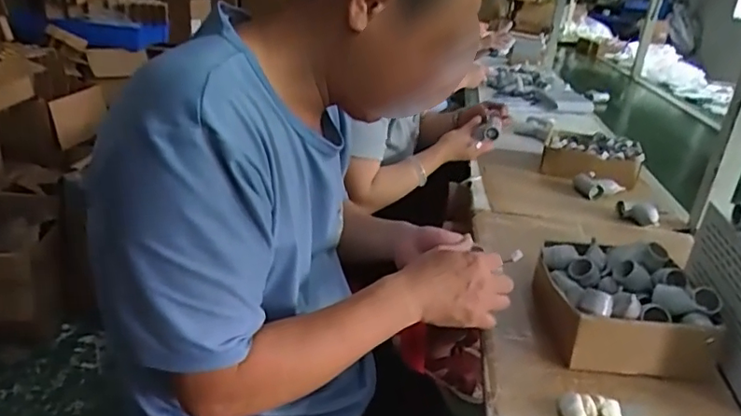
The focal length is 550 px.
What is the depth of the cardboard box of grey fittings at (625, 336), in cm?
71.1
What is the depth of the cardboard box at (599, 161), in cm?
134.6
